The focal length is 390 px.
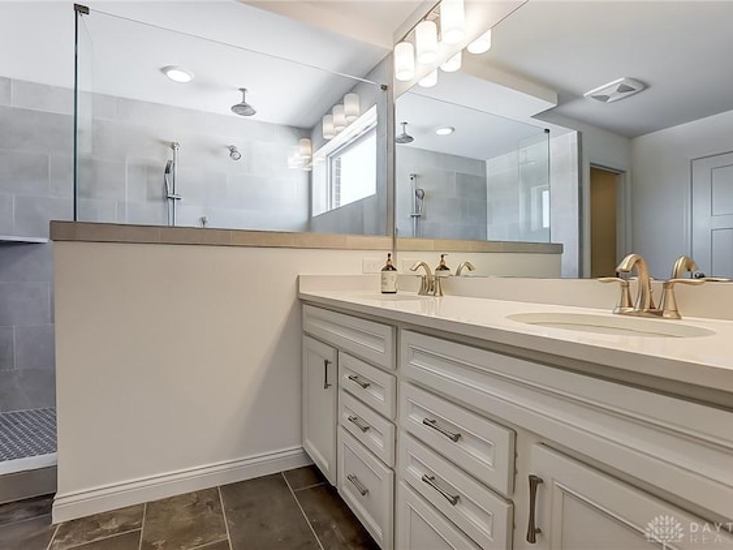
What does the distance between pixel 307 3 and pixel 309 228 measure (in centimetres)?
109

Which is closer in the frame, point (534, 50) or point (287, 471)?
point (534, 50)

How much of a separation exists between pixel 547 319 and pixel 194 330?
141 cm

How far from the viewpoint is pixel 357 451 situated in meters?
1.33

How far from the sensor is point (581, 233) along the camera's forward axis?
4.16 ft

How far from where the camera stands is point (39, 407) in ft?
8.41

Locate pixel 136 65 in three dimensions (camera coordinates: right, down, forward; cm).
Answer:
(-123, -111, 208)

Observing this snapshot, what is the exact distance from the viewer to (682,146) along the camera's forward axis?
3.35 feet

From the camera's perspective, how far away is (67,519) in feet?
4.87

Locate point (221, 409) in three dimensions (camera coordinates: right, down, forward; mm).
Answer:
(-653, 610, 1759)

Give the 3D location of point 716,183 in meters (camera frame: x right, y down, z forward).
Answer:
(0.87, -0.23, 0.95)

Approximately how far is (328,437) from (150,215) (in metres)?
1.36

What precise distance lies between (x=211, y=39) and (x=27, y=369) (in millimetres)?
2355

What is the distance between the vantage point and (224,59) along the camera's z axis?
2.12m

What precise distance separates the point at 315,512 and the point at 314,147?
6.41 ft

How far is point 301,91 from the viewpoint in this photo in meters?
2.38

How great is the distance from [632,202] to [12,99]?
3435 mm

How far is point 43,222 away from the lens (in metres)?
2.57

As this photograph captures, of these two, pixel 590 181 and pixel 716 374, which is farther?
pixel 590 181

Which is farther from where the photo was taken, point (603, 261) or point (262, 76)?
point (262, 76)

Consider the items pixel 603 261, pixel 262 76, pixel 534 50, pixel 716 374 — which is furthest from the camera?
pixel 262 76

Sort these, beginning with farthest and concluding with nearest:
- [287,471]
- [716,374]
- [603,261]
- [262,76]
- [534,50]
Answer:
[262,76] → [287,471] → [534,50] → [603,261] → [716,374]

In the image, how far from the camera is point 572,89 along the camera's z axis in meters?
1.28
